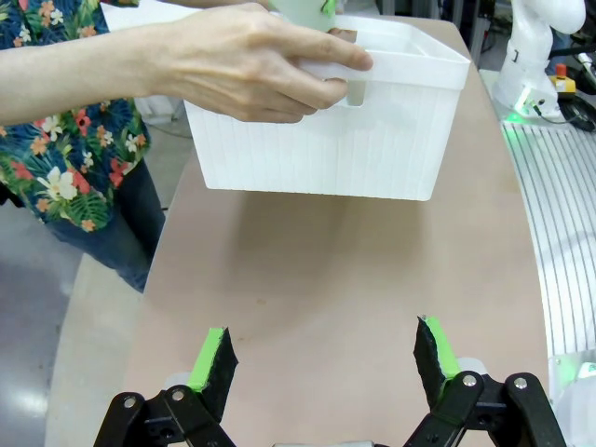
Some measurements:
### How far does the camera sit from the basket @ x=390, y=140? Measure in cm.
About 32 centimetres.

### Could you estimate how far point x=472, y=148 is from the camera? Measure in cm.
That's 55 centimetres.

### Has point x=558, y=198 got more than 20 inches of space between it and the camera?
yes

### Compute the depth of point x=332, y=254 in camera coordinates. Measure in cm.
It's 48 centimetres away.

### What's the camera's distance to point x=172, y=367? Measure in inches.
Its depth is about 17 inches.

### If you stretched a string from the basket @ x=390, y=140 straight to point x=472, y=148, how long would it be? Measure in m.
Looks like 0.33 metres.

